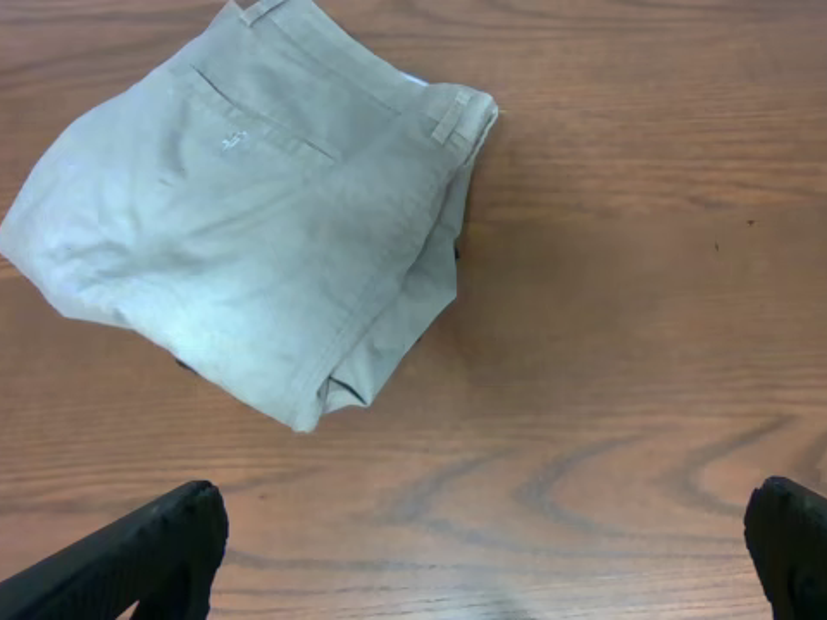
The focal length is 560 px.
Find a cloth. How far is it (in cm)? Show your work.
Pixel: (233, 223)
Endpoints: (93, 109), (452, 297)
Apparent size = sqrt((452 - 93)^2 + (297 - 109)^2) = 405 px
Physical size: about 26.7 cm
Distance = focal length * physical size / apparent size = 560 * 26.7 / 405 = 36.9 cm
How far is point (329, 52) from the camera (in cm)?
41.2
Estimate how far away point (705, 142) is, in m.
0.495
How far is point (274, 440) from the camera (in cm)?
42.9
